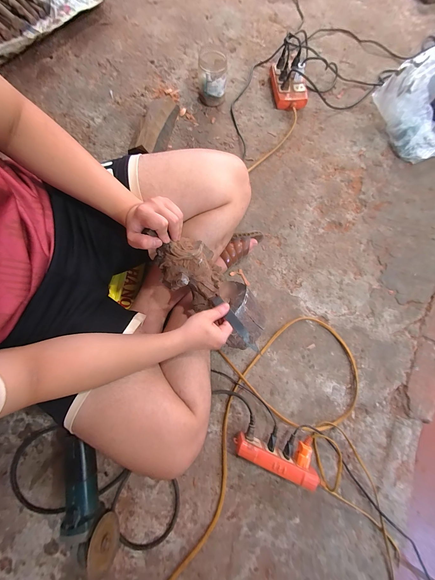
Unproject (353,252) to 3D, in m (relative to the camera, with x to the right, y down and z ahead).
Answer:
(0.413, -0.114, 0.682)

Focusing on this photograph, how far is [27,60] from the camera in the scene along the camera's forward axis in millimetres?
719

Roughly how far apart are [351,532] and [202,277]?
0.670 m

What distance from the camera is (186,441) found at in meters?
0.404

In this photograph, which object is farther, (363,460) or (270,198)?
(270,198)

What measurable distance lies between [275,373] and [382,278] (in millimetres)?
422

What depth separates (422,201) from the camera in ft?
2.287

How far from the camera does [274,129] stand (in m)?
0.765

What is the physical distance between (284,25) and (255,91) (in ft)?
1.094

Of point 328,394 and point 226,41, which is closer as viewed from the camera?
point 328,394

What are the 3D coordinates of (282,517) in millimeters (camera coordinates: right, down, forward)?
(149, 521, 510)

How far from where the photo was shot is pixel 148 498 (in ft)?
1.710

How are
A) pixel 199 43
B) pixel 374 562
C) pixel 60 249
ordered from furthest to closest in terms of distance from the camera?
pixel 199 43
pixel 374 562
pixel 60 249

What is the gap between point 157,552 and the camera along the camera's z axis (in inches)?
19.41

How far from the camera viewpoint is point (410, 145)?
2.376ft

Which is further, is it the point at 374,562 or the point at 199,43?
the point at 199,43

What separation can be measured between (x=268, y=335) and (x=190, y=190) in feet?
1.385

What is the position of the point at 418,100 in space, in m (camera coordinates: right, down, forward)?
(0.616, -0.579, 0.688)

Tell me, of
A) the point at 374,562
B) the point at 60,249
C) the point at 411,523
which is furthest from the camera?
the point at 411,523

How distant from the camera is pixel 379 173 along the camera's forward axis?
0.739 metres

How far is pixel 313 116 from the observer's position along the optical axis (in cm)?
78.3

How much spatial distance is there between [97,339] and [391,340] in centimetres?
72.6

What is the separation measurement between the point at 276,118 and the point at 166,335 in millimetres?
827
